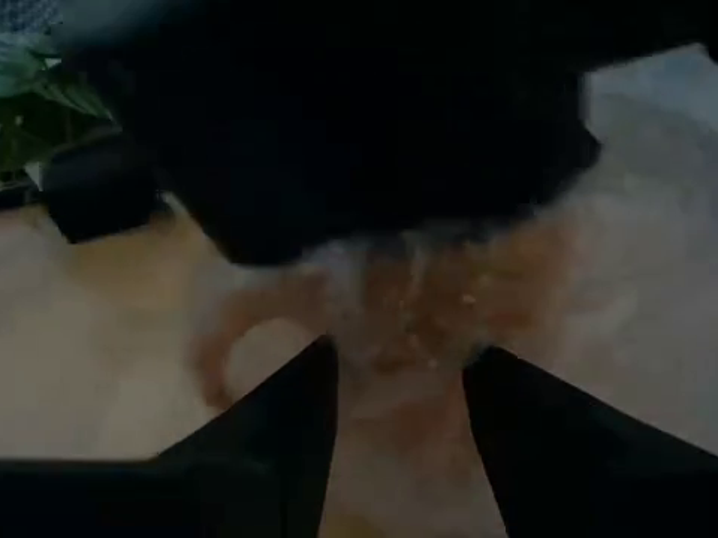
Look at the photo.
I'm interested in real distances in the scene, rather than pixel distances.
What is the Euclidean distance between point <68, 130> and point <90, 135>?
Answer:
About 0.6 inches
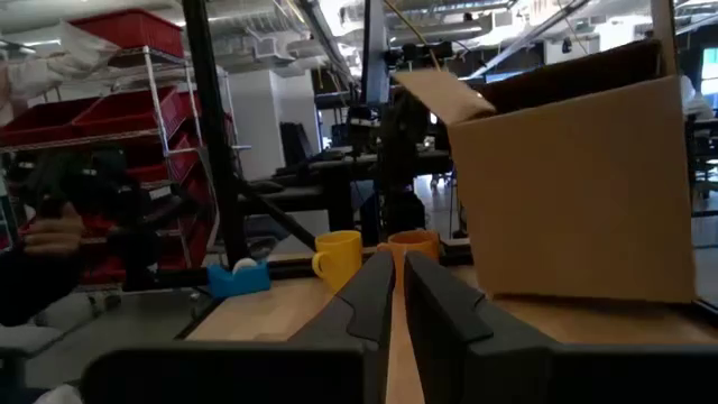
What is the Euclidean distance between point <532, 242> and point <480, 176>?
Answer:
About 4.2 inches
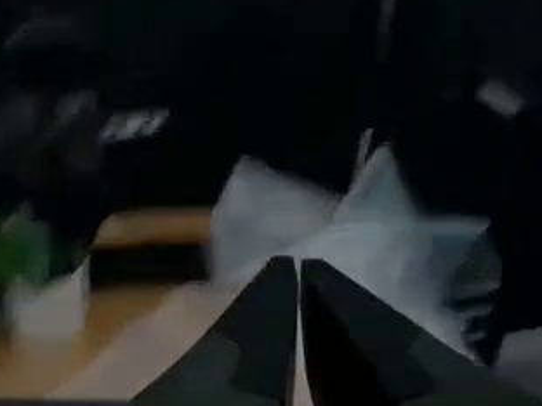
What is the Euclidean distance between point <273, 209> and point <443, 379>?
Answer:
About 23.6 inches
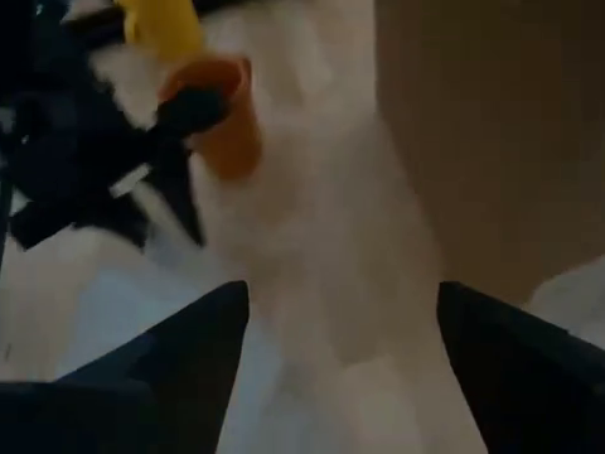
What is the Euclidean distance between point <282, 273> and point <424, 366>?
Answer:
About 6.0 inches
